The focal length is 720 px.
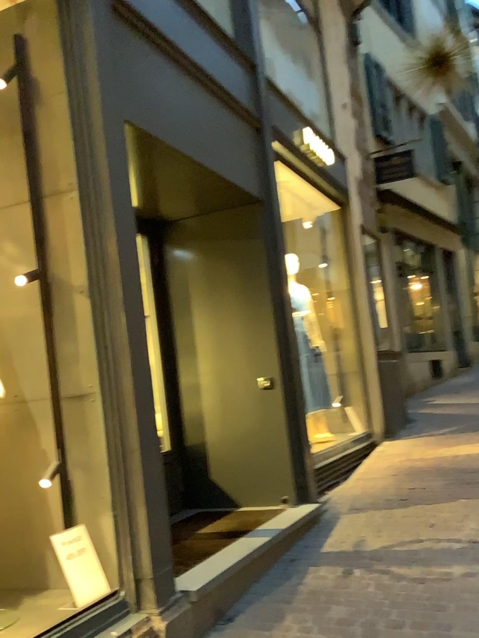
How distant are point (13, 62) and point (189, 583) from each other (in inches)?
102

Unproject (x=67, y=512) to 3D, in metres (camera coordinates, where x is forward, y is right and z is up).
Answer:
(3.11, -0.76, -0.85)

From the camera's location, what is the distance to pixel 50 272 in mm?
3197

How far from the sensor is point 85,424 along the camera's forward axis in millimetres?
3104

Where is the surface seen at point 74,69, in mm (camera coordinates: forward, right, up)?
(3237, -737, 1112)

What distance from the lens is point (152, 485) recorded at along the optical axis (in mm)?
3119

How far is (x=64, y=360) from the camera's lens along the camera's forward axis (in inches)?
124

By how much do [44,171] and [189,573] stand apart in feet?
6.73

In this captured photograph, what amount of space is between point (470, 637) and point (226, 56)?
12.4 feet

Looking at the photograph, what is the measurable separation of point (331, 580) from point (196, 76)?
296 cm

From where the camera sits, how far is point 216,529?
428 centimetres

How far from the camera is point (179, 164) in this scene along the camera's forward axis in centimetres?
420

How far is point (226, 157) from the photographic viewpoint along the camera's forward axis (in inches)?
184

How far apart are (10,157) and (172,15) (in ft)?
5.25

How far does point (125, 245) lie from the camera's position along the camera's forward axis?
317 cm

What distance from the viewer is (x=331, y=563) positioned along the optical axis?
391 centimetres

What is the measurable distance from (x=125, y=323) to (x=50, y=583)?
1.20 metres

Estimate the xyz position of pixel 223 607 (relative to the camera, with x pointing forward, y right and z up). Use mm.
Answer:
(3426, -77, -1399)
